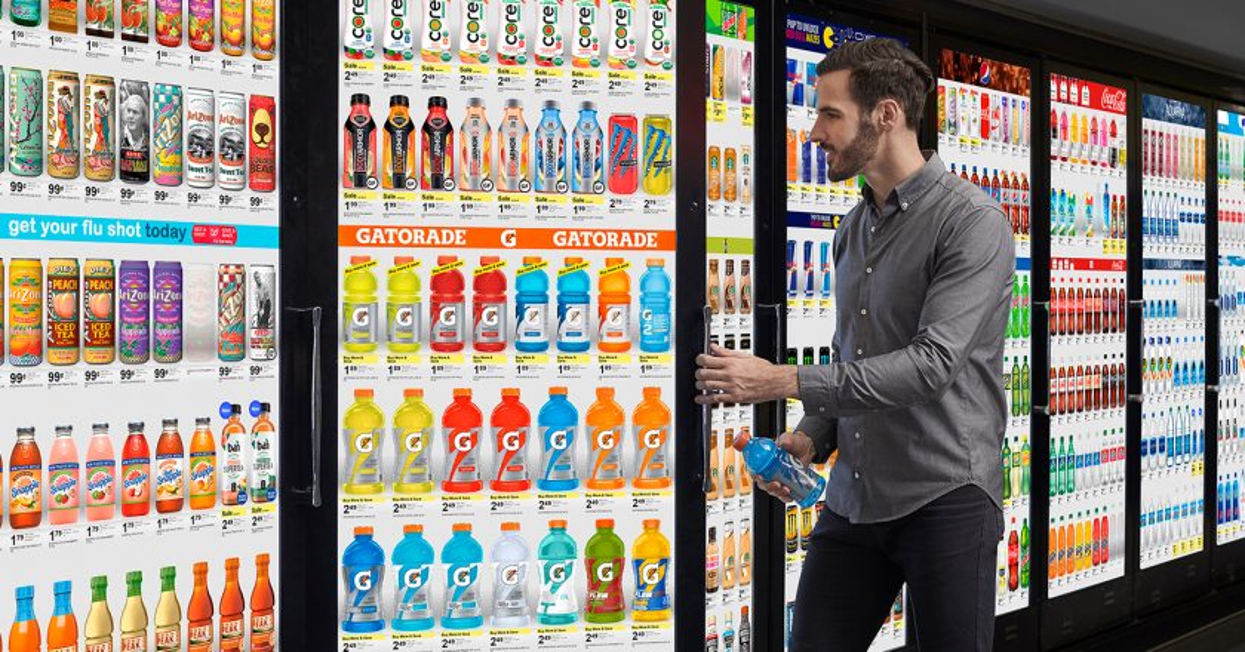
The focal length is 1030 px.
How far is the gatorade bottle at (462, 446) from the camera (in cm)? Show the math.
Opposite edges: (462, 388), (462, 493)
True span ≈ 28.3 cm
Span in the image = 493 − 388 = 105 px
Depth = focal length × true span / span in the image = 1030 × 28.3 / 105 = 277.6 cm
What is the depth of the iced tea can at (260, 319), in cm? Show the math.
Opposite edges: (262, 265), (262, 361)
True span ≈ 23.9 cm
Span in the image = 361 − 265 = 96 px
Depth = focal length × true span / span in the image = 1030 × 23.9 / 96 = 256.4 cm
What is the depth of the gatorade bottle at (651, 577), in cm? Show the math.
Opposite edges: (651, 518), (651, 622)
True span ≈ 29.7 cm
Span in the image = 622 − 518 = 104 px
Depth = focal length × true span / span in the image = 1030 × 29.7 / 104 = 294.1 cm
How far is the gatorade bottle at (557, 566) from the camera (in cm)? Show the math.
Opposite edges: (557, 519), (557, 625)
True span ≈ 29.3 cm
Span in the image = 625 − 519 = 106 px
Depth = focal length × true span / span in the image = 1030 × 29.3 / 106 = 284.7 cm
